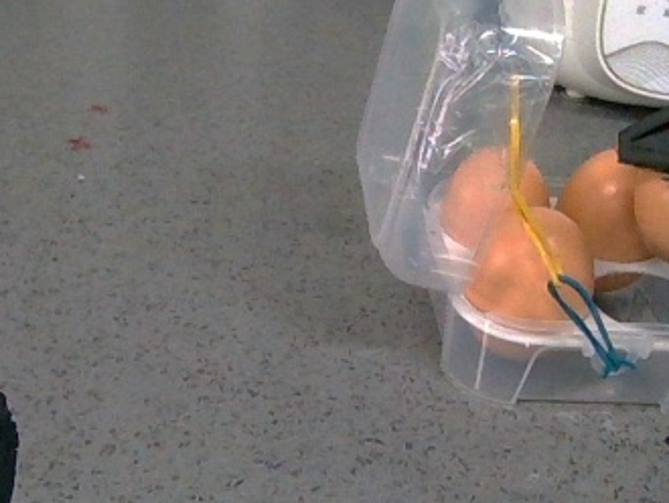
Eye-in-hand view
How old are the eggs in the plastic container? Can't tell from the photo.
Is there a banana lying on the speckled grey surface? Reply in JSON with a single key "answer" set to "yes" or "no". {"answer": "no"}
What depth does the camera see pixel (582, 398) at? I'd estimate 28.3 centimetres.
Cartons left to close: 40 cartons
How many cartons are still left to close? 40 cartons
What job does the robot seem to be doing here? It seems to be handling a clear plastic egg carton with eggs in it.
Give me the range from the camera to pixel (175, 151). 43.2 centimetres, roughly.
